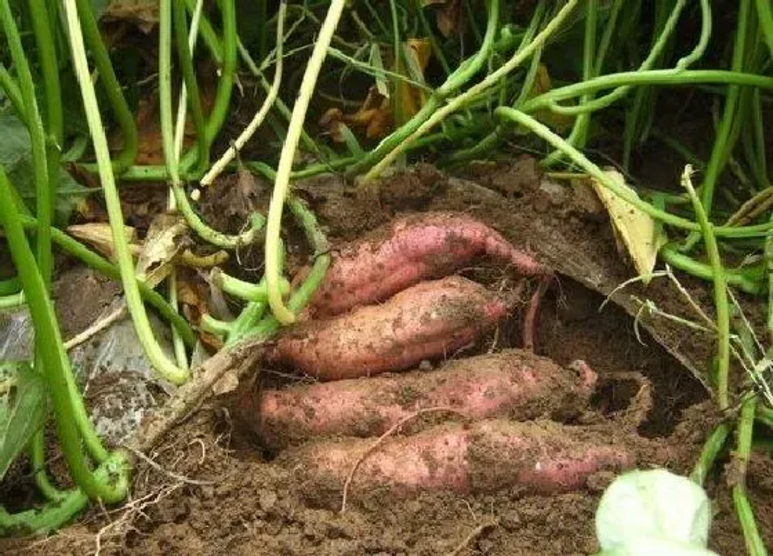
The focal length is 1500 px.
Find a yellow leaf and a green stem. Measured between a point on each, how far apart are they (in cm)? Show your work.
Yellow leaf: pixel (631, 226), depth ≈ 83.2 cm
Green stem: pixel (718, 293), depth ≈ 76.2 cm
Difference in the image plane ≈ 4.9 cm
Depth difference = 83.2 − 76.2 = 7.0 cm
Total distance = √(difference in the image plane² + depth difference²) = √(4.9² + 7.0²) = 8.5 cm
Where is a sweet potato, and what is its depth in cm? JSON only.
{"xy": [414, 393], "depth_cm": 78.9}
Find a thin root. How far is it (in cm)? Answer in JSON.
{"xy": [381, 440], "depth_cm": 77.0}
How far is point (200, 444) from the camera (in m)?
0.761
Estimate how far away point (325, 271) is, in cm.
82.1
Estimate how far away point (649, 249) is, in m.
0.829
